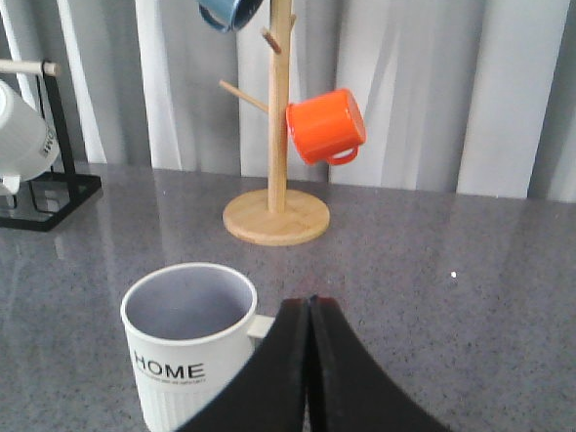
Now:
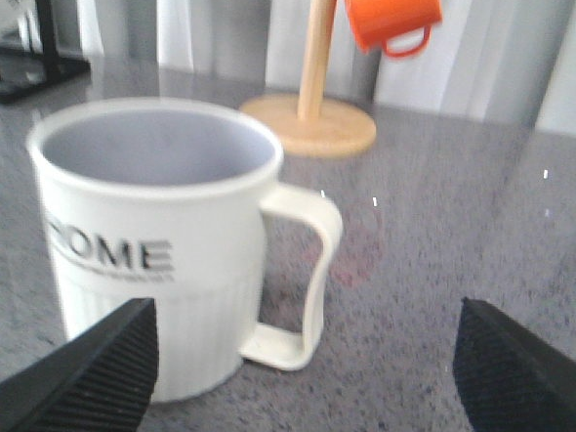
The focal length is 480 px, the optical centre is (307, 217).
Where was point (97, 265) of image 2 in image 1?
[165, 378]
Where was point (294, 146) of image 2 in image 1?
[267, 239]
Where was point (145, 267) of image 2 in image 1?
[191, 376]
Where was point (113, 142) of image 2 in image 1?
[157, 294]
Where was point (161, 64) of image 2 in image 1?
[155, 168]
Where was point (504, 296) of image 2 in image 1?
[414, 348]
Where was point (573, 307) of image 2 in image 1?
[460, 350]
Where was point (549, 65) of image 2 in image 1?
[459, 145]
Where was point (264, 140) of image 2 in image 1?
[246, 286]
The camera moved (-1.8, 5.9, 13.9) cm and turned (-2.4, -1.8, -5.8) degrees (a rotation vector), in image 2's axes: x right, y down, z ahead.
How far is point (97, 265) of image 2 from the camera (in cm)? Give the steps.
Same point in image 1: (165, 378)
Lens distortion: small
With the camera's turn undone = (165, 378) rotated by (2.4, 1.8, 5.8) degrees = (169, 341)
Shift in y = 341 - 265 = 76 px
Pixels from centre = 341 - 217 = 124 px
Depth = (focal length * move down - pixels from centre * move ahead) / shift = (480 * 5.9 - 124 * 13.9) / 76 = (2832 - 1723.6) / 76 = 1108.4 / 76 = 14.6 cm
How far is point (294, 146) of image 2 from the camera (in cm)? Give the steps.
Same point in image 1: (267, 239)
Lens distortion: small
With the camera's turn undone = (267, 239) rotated by (2.4, 1.8, 5.8) degrees = (281, 216)
Shift in y = 216 - 146 = 70 px
Pixels from centre = 216 - 217 = -1 px
Depth = (focal length * move down - pixels from centre * move ahead) / shift = (480 * 5.9 - (-1) * 13.9) / 70 = (2832 - (-13.9)) / 70 = 2845.9 / 70 = 40.7 cm
